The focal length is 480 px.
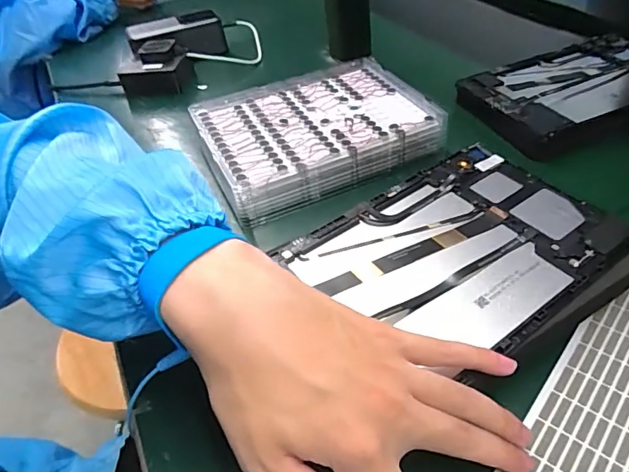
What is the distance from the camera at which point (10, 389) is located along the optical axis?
122.1 cm

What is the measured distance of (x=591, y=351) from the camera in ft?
0.939

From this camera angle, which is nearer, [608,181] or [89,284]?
[89,284]

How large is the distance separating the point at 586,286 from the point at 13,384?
4.437 feet

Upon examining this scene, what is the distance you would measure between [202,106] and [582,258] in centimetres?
40.3

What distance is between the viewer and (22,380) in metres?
1.236

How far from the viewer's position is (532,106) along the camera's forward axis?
491 mm

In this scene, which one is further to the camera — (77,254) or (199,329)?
(77,254)

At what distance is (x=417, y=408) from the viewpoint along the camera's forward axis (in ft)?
0.701

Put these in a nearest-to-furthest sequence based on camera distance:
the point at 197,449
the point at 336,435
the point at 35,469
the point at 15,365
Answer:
the point at 336,435 → the point at 197,449 → the point at 35,469 → the point at 15,365

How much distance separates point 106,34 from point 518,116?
751 millimetres

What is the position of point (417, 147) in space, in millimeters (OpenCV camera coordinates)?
(98, -84, 452)

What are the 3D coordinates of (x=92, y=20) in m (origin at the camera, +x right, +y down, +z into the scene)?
(-0.378, -0.368, 0.873)

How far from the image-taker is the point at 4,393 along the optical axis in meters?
1.214

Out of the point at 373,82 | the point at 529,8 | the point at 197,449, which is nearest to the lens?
the point at 197,449

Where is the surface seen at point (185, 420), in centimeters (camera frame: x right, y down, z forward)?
(-7.6, 11.1, 29.1)

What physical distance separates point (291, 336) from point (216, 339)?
31 millimetres

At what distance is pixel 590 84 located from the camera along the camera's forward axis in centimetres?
51.5

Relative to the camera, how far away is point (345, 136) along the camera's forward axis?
17.94 inches

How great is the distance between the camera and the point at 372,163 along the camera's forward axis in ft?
1.446

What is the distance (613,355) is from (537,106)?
0.301 metres

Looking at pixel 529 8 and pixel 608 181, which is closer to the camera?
pixel 608 181

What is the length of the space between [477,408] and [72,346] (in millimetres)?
709
